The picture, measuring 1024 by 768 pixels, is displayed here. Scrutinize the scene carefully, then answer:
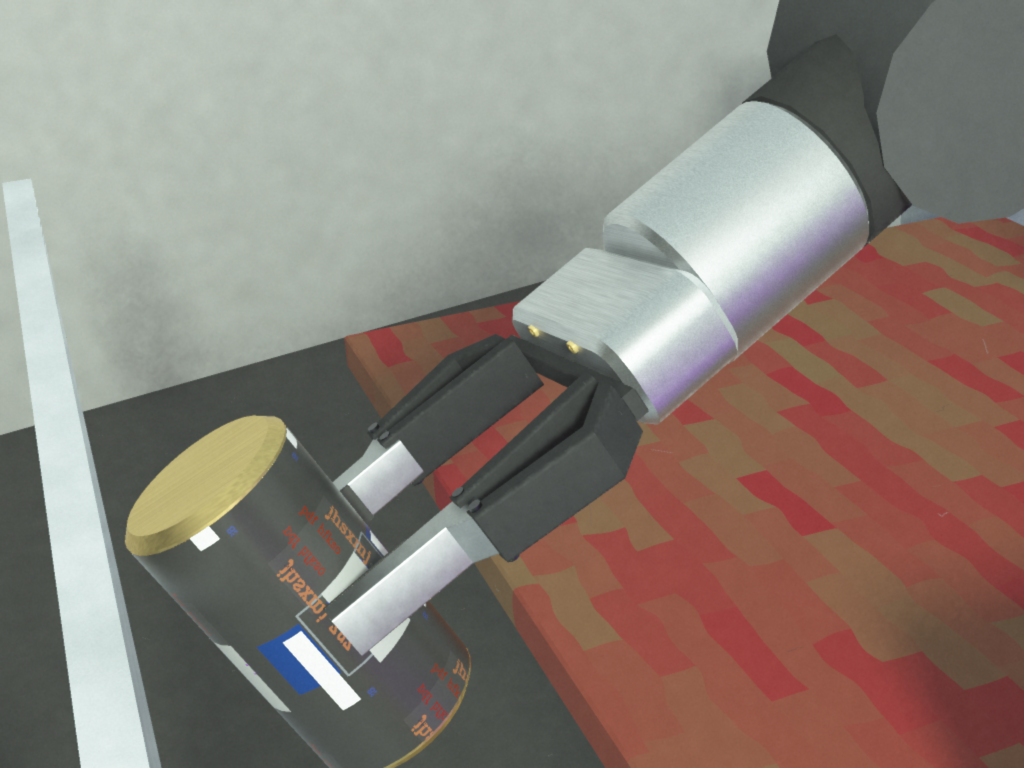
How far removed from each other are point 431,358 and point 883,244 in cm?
44.3

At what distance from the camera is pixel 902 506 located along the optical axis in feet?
2.760

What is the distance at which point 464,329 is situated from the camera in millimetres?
1113

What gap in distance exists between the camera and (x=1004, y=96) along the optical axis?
49.6 centimetres

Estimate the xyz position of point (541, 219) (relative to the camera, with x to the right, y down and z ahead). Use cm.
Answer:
(7.3, -40.7, 336.9)

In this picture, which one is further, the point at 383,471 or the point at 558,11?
the point at 558,11

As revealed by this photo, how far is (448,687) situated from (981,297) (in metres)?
0.774

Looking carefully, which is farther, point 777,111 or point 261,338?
point 261,338

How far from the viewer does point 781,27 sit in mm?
565

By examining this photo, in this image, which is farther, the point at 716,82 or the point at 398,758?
the point at 716,82

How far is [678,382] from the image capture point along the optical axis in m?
0.469

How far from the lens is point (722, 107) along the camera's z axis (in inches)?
139.30

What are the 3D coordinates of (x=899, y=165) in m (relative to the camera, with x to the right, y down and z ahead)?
(0.142, -0.080, 0.498)

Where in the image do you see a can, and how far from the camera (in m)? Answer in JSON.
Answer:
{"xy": [274, 584], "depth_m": 0.441}

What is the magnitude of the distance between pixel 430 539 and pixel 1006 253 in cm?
89.5

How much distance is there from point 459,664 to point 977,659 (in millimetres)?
342

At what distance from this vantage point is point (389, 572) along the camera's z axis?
44.3 centimetres

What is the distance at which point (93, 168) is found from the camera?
9.023 ft
